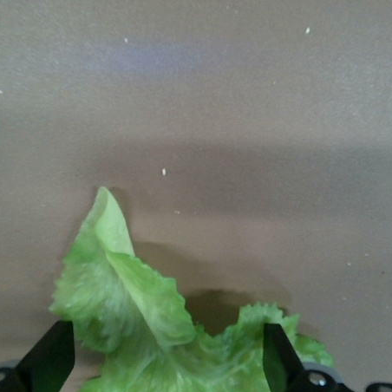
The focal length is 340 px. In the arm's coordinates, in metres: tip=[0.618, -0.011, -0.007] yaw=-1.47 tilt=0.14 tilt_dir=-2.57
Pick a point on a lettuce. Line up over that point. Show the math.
Lettuce: pixel (147, 338)
Where the gripper would land: (171, 331)
Gap right in the picture ~ -0.010 m
Gap up in the picture ~ 0.006 m (measured in the arm's xy plane; from this camera angle, the point appears below the landing spot)
Picture right, in the arm's axes = (cos(yaw), sin(yaw)) = (cos(-1.47), sin(-1.47)) = (0.101, -0.995)
Picture up, in the arm's axes = (-sin(yaw), cos(yaw)) = (0.995, 0.101)
Move = gap right * picture right + gap up * picture up = -0.010 * (0.101, -0.995) + 0.006 * (0.995, 0.101) = (0.005, 0.011) m
Target = tip + move = (0.618, -0.011) + (0.005, 0.011) = (0.623, 0.000) m
Length of the move = sqrt(0.005**2 + 0.011**2) = 0.012 m
Already lined up (within 0.02 m)? 0.012 < 0.02, so yes
